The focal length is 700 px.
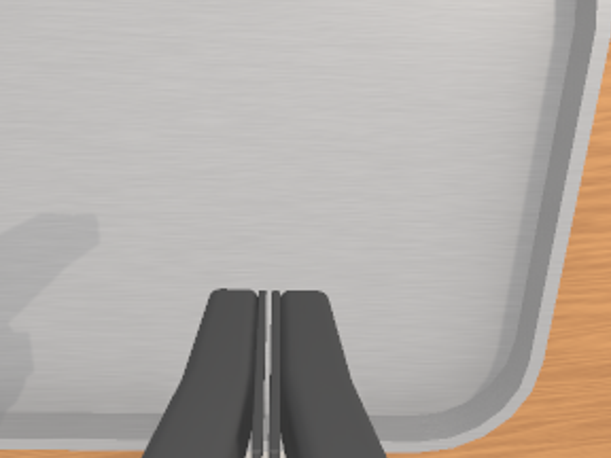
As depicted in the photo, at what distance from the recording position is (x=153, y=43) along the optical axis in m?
0.233

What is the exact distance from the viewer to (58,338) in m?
0.278

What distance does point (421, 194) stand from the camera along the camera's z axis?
0.864ft

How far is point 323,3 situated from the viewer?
0.231 meters

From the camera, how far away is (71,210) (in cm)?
25.6

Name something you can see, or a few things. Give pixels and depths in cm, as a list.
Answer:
- tray (149, 126): 24.5 cm
